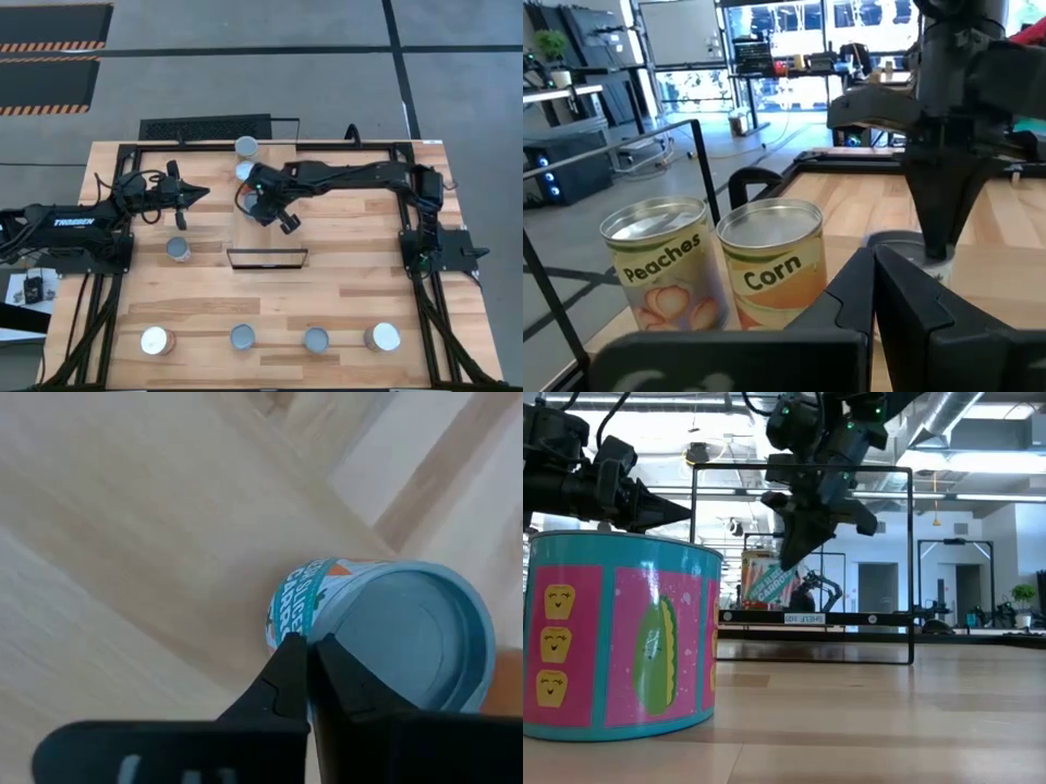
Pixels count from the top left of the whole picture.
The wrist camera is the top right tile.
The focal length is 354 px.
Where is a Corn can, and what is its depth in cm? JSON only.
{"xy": [772, 265], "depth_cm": 20.7}
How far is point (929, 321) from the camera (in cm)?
6.2
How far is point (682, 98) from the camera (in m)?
4.183
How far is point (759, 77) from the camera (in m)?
3.633
